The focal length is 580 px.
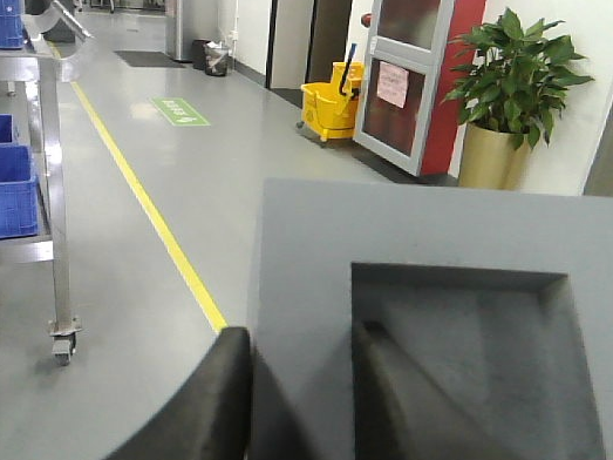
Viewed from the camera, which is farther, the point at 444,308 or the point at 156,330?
the point at 156,330

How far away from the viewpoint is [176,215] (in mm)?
2663

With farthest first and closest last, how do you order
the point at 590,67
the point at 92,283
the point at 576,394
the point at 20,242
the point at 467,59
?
the point at 467,59 > the point at 590,67 > the point at 92,283 > the point at 20,242 > the point at 576,394

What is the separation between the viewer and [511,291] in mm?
136

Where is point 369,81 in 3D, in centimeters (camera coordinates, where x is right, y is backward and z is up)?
(38.2, -346.8, 89.1)

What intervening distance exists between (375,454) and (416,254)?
44mm

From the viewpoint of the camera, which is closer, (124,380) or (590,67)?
(124,380)

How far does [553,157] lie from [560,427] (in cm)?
278.9

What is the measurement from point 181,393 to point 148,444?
1.3 cm

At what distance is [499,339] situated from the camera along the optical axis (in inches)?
5.19

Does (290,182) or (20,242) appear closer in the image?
(290,182)

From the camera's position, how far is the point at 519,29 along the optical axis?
2.494m

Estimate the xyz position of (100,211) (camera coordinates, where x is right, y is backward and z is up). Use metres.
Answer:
(-0.924, -2.596, 0.081)

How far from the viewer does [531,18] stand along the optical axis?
2.712m

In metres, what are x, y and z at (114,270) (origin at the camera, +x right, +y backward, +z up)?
(-0.719, -2.173, -0.152)

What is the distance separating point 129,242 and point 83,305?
0.470m

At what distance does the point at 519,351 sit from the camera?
0.131 meters

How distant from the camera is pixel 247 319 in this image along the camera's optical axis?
14.5 centimetres

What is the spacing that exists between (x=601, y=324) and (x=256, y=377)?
0.243ft

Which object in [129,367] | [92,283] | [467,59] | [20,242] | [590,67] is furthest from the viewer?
[467,59]

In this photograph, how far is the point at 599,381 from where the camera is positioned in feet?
0.397

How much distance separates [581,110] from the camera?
2.531m

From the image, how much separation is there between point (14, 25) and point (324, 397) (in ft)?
5.293
